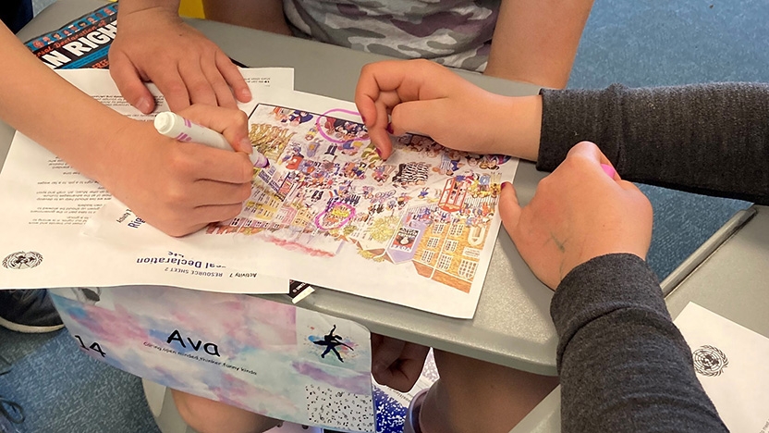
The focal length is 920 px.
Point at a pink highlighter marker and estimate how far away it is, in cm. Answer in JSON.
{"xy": [199, 135], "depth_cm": 73.3}
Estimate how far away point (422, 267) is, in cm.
72.9
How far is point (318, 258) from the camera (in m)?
0.73
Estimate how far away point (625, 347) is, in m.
0.66
